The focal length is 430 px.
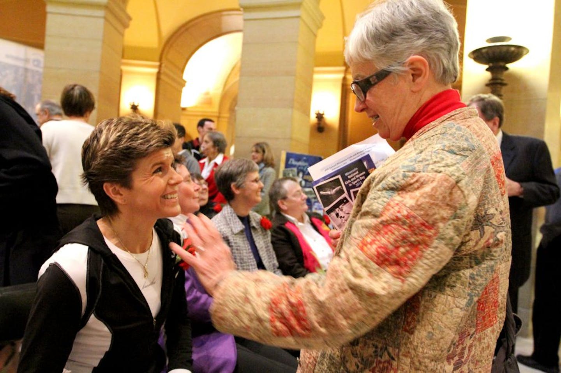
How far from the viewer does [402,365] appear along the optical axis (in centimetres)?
92

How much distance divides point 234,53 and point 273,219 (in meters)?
13.1

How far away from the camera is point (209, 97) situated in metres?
16.7

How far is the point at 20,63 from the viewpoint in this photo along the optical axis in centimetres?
721

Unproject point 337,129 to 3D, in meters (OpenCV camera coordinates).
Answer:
(1.34, -1.33, 9.94)

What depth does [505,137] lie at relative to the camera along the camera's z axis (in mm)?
3281

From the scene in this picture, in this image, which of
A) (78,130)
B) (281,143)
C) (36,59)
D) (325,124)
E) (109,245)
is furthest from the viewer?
(325,124)

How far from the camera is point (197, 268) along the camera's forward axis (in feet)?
3.25

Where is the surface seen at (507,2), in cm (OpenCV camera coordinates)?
(233, -190, 438)

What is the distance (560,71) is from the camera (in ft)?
15.0

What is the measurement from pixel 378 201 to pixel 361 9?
9659 mm

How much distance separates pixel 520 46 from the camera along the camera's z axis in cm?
412

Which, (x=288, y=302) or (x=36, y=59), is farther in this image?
(x=36, y=59)

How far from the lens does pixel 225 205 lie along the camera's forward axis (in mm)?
3146

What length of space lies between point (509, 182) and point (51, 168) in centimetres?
293

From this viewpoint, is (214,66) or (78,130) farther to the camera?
(214,66)

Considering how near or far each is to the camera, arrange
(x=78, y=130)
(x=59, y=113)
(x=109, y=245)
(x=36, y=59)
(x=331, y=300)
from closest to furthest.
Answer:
(x=331, y=300), (x=109, y=245), (x=78, y=130), (x=59, y=113), (x=36, y=59)

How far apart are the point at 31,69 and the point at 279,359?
7.20 m

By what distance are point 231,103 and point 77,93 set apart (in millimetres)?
14814

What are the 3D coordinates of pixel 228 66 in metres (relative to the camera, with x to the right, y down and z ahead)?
(-1.98, -4.63, 16.34)

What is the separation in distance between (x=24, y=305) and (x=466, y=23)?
4.86 m

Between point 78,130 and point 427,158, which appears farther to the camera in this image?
point 78,130

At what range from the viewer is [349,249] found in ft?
2.83
